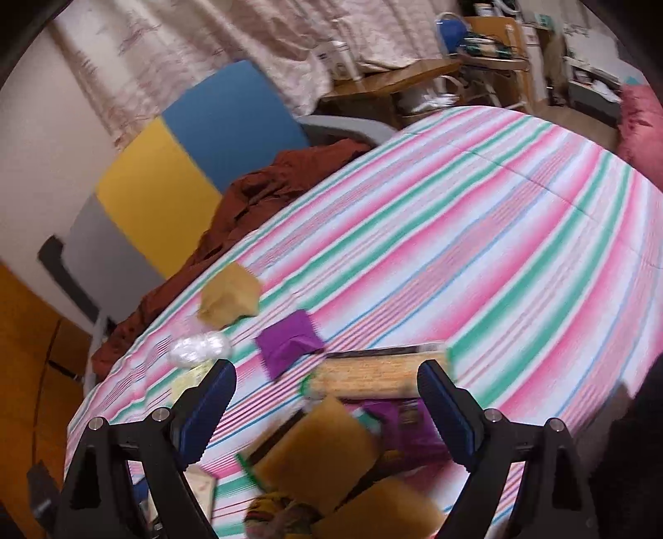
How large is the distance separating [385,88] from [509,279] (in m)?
0.74

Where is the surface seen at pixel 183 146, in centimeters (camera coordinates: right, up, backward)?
(-49.0, 48.7, -67.5)

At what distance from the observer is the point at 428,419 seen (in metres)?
0.14

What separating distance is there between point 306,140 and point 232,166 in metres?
0.28

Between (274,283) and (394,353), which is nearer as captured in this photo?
(394,353)

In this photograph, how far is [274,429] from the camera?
19.0 centimetres

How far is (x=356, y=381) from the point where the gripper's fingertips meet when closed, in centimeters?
5.0

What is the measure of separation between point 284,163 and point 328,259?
1.328 ft

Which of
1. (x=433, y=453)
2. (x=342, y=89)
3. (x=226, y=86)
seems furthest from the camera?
(x=342, y=89)

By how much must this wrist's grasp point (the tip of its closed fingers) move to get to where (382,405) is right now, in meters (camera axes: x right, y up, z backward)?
(0.037, -0.043, -0.028)

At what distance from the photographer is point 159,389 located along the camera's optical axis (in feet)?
1.00

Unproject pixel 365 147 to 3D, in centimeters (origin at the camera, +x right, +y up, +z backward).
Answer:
(8.9, 32.0, -50.9)

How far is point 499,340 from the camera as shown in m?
0.16

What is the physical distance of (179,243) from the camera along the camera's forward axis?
82.6 cm

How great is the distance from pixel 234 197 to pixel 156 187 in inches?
17.70

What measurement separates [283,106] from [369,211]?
28.53 inches

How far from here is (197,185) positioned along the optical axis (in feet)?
2.47

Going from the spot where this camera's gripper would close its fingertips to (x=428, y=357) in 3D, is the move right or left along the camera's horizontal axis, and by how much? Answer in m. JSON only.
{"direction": "right", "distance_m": 0.070}

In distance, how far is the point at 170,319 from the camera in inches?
15.41

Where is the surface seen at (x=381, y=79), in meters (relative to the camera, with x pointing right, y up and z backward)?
(0.203, 0.761, -0.678)

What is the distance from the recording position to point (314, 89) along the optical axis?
0.83 meters

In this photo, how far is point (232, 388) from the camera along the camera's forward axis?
105 millimetres

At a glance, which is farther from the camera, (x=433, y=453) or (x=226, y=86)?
(x=226, y=86)

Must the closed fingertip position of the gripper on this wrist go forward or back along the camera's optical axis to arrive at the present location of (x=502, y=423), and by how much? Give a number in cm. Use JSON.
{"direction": "back", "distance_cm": 6.9}

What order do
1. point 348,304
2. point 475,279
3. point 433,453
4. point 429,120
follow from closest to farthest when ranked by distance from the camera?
point 433,453
point 475,279
point 348,304
point 429,120

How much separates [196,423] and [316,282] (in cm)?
22.6

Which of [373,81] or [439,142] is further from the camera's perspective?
[373,81]
